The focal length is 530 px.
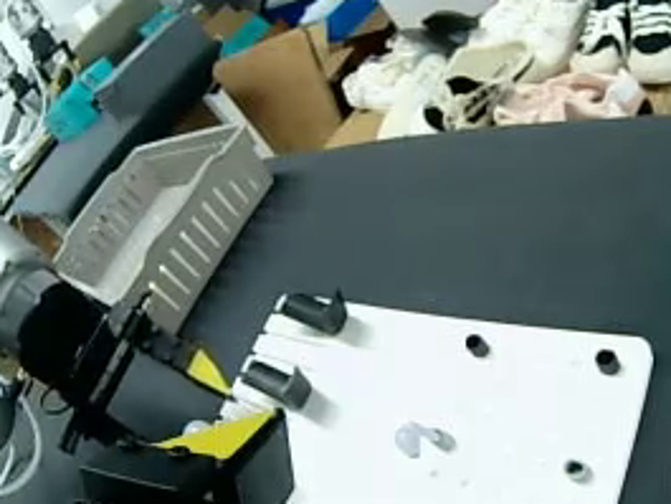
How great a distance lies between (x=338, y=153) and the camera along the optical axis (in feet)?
1.90

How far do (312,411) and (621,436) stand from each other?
20.4 cm

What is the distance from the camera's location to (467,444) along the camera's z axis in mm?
274

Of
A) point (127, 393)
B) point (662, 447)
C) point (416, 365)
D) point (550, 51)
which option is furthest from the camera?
point (550, 51)

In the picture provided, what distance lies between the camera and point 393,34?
6.584 feet

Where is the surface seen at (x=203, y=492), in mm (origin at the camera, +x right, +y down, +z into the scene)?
(-22, 35, 73)

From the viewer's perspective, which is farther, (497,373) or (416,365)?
(416,365)

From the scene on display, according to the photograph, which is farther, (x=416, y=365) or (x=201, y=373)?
(x=201, y=373)

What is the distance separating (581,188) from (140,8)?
3.91 meters

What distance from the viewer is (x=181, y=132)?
160.1cm

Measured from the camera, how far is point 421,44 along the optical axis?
1.05 meters

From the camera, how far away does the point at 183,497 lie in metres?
0.07

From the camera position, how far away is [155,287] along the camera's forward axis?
0.52 metres

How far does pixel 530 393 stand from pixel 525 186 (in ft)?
0.57

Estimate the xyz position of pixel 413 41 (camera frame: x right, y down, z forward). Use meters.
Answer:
(0.152, -0.448, 1.072)

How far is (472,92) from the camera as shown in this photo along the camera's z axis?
797 millimetres

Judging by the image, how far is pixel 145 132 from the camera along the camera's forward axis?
1424 mm

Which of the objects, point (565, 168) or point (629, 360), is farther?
point (565, 168)

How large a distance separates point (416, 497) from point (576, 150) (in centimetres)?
27.5

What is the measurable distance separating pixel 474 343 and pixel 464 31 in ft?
2.73

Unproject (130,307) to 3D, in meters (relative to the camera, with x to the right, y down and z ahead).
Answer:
(-0.157, 0.042, 0.384)

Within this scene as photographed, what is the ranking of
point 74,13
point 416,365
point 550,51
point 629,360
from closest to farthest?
point 629,360 < point 416,365 < point 550,51 < point 74,13

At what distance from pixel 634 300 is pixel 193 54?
4.878 feet
